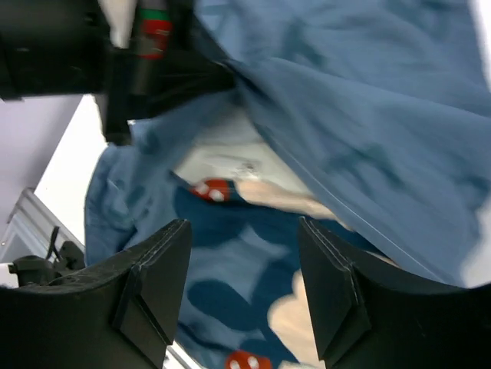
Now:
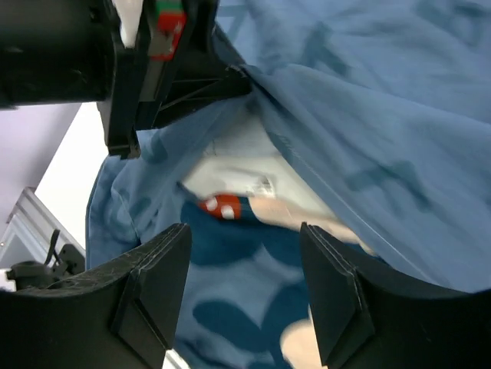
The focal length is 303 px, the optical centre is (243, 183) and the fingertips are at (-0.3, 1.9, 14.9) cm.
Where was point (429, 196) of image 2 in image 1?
[400, 176]
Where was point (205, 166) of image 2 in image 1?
[195, 154]
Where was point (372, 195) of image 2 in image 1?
[348, 177]
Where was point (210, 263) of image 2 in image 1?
[201, 244]
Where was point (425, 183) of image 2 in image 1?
[396, 164]
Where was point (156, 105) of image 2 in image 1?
[148, 98]
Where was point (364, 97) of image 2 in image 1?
[339, 86]
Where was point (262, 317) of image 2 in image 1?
[250, 294]
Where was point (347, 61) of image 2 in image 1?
[323, 53]
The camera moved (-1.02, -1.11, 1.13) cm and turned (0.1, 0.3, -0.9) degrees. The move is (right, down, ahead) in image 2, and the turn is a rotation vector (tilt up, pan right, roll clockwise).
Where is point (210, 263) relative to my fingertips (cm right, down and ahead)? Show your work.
In image 1: (201, 244)
Lens distortion: small
With the camera's turn undone = (201, 244) rotated by (-0.1, -0.3, 0.9) degrees = (198, 244)
Shift in y = 244 - 263 = -19 px
Pixels from centre = 244 - 183 = 61 px
Depth = (focal length * move down - pixels from centre * move ahead) / shift = (303 * (-1.11) - 61 * 1.13) / (-19) = (-336.33 - 68.93) / (-19) = -405.26 / (-19) = 21.3 cm
Right of the camera = (x - centre x) * depth / focal length = (210 - 243) * 21.3 / 303 = -2.3 cm
Down from the camera = (y - centre y) * depth / focal length = (263 - 183) * 21.3 / 303 = 5.6 cm
From the fingertips = (right, down, depth) - fingertips = (-2.3, 5.6, 21.3) - (-0.3, 1.9, 14.9) = (-2.0, 3.7, 6.4) cm
Between the fingers? no
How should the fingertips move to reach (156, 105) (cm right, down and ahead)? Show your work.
In image 1: (148, 98)
Lens distortion: small
With the camera's turn undone = (148, 98) rotated by (-0.1, -0.3, 0.9) degrees = (148, 97)
Shift in x = 148 - 156 = -8 px, too small to triangulate
Depth ≈ 14.0 cm
Right of the camera = (x - centre x) * depth / focal length = (156 - 243) * 14.0 / 303 = -4.0 cm
Down from the camera = (y - centre y) * depth / focal length = (105 - 183) * 14.0 / 303 = -3.6 cm
From the fingertips = (right, down, depth) - fingertips = (-4.0, -3.6, 14.0) - (-0.3, 1.9, 14.9) = (-3.7, -5.5, -0.9) cm
Between the fingers? no
